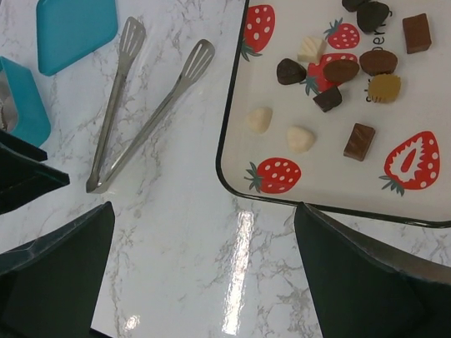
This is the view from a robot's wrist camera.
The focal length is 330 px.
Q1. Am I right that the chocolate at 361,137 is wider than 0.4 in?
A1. Yes

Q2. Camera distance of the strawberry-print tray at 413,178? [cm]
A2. 31.3 cm

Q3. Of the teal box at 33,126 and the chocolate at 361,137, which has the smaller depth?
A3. The chocolate

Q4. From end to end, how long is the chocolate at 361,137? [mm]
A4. 35 mm

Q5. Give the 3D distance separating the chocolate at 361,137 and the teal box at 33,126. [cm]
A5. 49.7 cm

